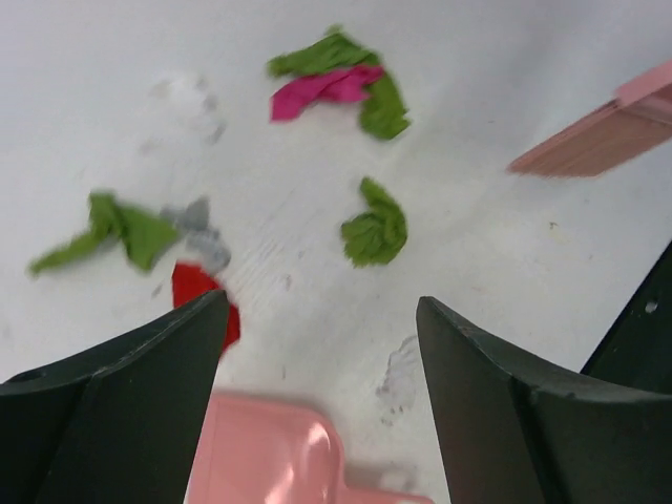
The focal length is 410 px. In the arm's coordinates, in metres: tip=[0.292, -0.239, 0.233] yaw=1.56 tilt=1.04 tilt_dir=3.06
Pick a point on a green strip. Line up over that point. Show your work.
Green strip: at (121, 232)
Going straight down, the gripper lands at: (301, 312)
Gap right in the image ≈ -0.153 m
Gap up in the image ≈ 0.063 m
Image right, in the arm's axes = (cos(yaw), sin(yaw)) = (cos(1.56), sin(1.56)) = (0.011, 1.000)
Image up, in the arm's axes = (-sin(yaw), cos(yaw)) = (-1.000, 0.011)
Move = gap right × image right + gap up × image up = -0.153 × (0.011, 1.000) + 0.063 × (-1.000, 0.011) = (-0.065, -0.152) m
New position = tip + move = (0.292, -0.239) + (-0.065, -0.152) = (0.227, -0.391) m
Length of the move = √((-0.065)² + (-0.152)²) = 0.165 m
Lined up already (within 0.02 m)? 0.165 ≥ 0.02, so no
